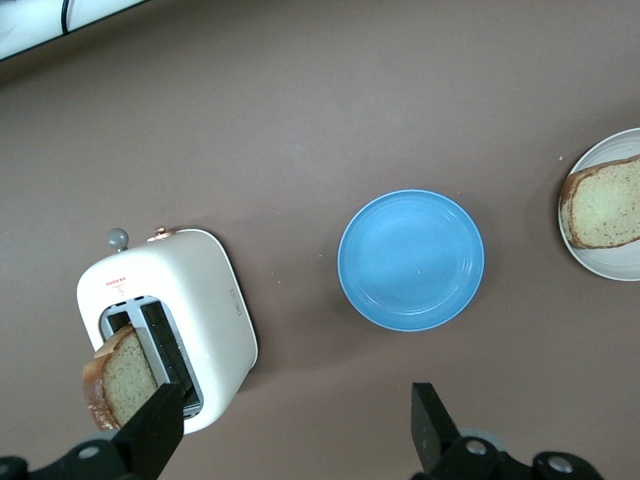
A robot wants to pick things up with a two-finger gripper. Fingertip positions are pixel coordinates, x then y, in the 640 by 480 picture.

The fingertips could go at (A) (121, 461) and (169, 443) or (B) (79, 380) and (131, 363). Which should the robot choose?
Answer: B

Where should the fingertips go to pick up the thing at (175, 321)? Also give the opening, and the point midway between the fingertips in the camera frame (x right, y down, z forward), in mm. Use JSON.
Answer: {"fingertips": [[88, 348], [127, 423]], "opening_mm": 88, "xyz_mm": [-218, 145, 390]}

